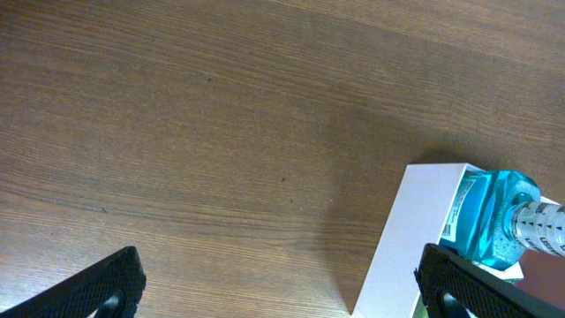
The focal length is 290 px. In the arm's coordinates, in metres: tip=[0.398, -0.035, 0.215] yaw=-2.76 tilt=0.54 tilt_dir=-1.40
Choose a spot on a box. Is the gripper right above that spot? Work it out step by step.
Box: pixel (389, 296)
Spot straight below the gripper: (257, 203)
Offset right in the picture: about 0.131 m
Offset up in the picture: about -0.089 m
Picture right, in the arm's axes = (cos(yaw), sin(yaw)) = (cos(-2.76), sin(-2.76)) = (-0.928, -0.372)
Picture up, in the arm's axes = (-sin(yaw), cos(yaw)) = (0.372, -0.928)
Move = offset right * picture right + offset up * picture up = 0.131 * (-0.928, -0.372) + (-0.089) * (0.372, -0.928) = (-0.155, 0.034) m
Goal = tip + move = (0.398, -0.035) + (-0.155, 0.034) = (0.243, -0.001) m
Distance to move = sqrt((-0.155)^2 + 0.034^2) = 0.159 m
Lined up (within 0.02 m)? 0.159 >= 0.02, so no
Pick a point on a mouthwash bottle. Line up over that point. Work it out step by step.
Mouthwash bottle: pixel (500, 223)
Spot straight below the gripper: (257, 203)
Offset right in the picture: about 0.172 m
Offset up in the picture: about -0.004 m
Picture right, in the arm's axes = (cos(yaw), sin(yaw)) = (cos(-2.76), sin(-2.76)) = (-0.928, -0.372)
Picture up, in the arm's axes = (-sin(yaw), cos(yaw)) = (0.372, -0.928)
Move = offset right * picture right + offset up * picture up = 0.172 * (-0.928, -0.372) + (-0.004) * (0.372, -0.928) = (-0.161, -0.060) m
Goal = tip + move = (0.398, -0.035) + (-0.161, -0.060) = (0.237, -0.095) m
Distance to move = sqrt((-0.161)^2 + (-0.060)^2) = 0.172 m
Lined up before moving (within 0.02 m)? 0.172 >= 0.02, so no
